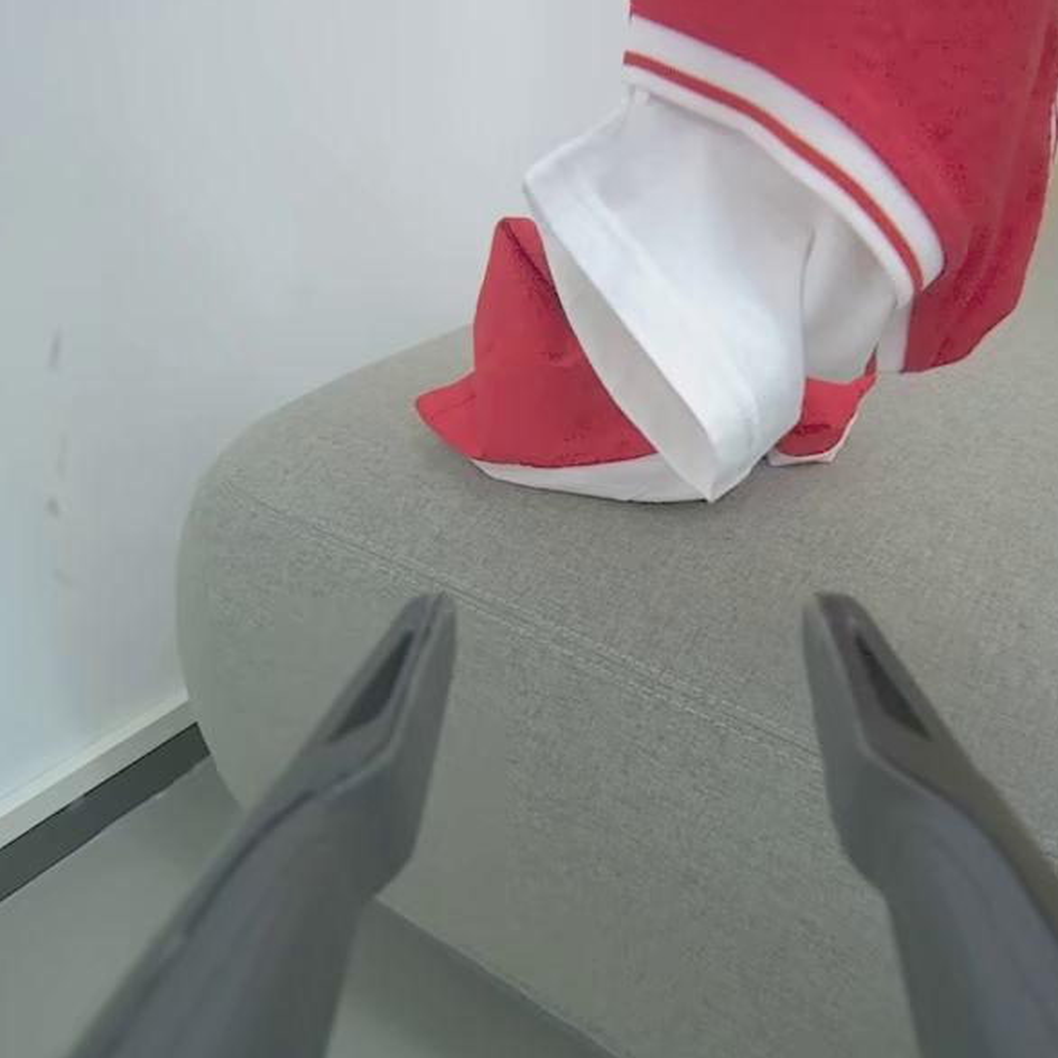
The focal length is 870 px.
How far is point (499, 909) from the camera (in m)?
0.43
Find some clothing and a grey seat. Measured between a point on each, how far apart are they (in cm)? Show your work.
Clothing: at (786, 217), depth ≈ 24.8 cm
Grey seat: at (1033, 515), depth ≈ 42.0 cm
Difference across the image ≈ 16.6 cm
Depth difference = 42.0 - 24.8 = 17.2 cm
Straight-line distance = √(difference across the image² + depth difference²) = √(16.6² + 17.2²) = 23.9 cm
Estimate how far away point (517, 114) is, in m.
0.76
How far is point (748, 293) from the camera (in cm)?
25.4
